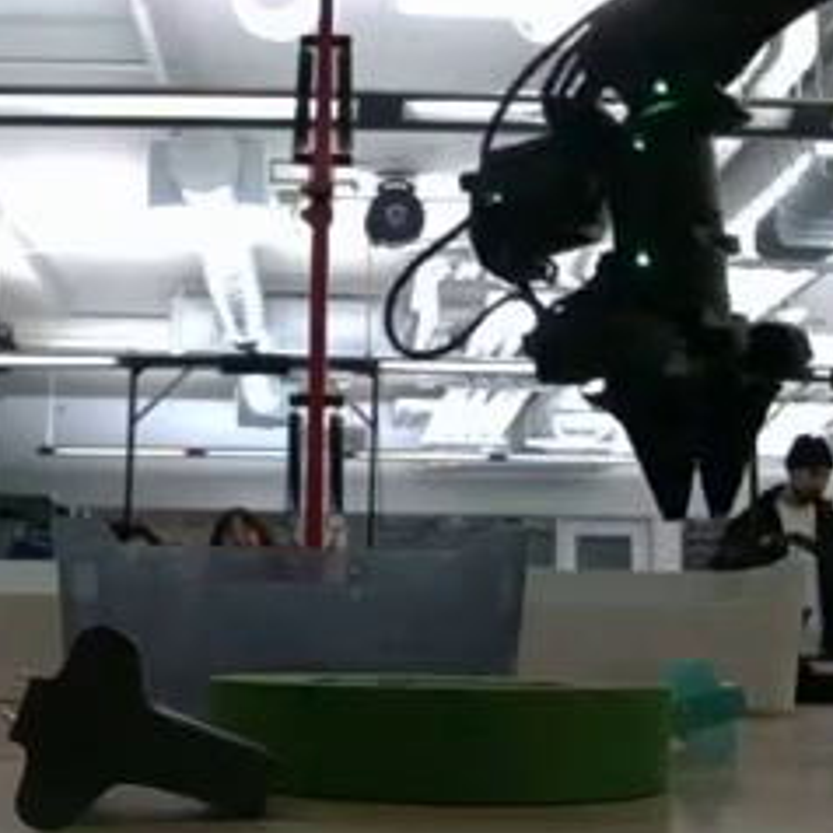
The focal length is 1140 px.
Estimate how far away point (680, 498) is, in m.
0.585
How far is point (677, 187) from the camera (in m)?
0.582
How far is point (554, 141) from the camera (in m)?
0.640
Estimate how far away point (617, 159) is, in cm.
59.7
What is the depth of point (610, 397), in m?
0.576
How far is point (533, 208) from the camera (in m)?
0.625
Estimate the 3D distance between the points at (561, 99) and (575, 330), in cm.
14.6
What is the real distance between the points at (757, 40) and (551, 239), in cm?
14.2
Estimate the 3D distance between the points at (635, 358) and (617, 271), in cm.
10.3
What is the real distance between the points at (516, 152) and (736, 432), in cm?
20.2
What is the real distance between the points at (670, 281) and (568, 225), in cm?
7.1
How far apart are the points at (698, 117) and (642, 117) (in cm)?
2.8
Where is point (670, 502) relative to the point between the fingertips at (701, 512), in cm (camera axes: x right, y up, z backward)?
-2.2, 0.5, 1.7
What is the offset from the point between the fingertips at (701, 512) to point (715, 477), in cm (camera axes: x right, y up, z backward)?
1.3, 1.9, -1.7
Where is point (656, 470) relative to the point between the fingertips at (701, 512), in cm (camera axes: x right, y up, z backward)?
-3.0, 2.1, 1.8
